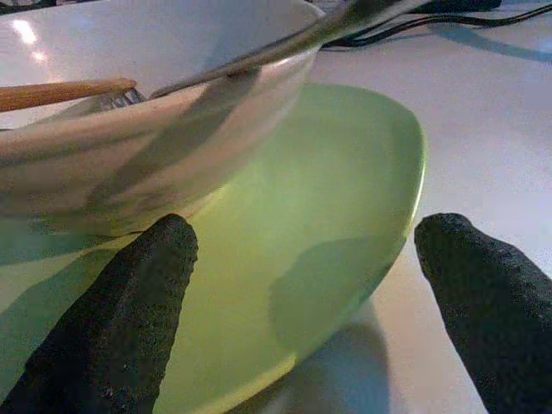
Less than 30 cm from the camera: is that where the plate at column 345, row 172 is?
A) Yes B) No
A) Yes
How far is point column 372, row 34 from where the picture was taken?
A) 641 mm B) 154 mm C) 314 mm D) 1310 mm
C) 314 mm
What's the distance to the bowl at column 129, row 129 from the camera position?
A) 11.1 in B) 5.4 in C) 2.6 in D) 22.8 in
C) 2.6 in
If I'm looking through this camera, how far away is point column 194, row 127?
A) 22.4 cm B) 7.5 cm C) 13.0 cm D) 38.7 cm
B) 7.5 cm
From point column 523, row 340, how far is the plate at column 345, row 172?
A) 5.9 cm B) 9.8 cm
B) 9.8 cm
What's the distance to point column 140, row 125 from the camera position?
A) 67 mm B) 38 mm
A) 67 mm
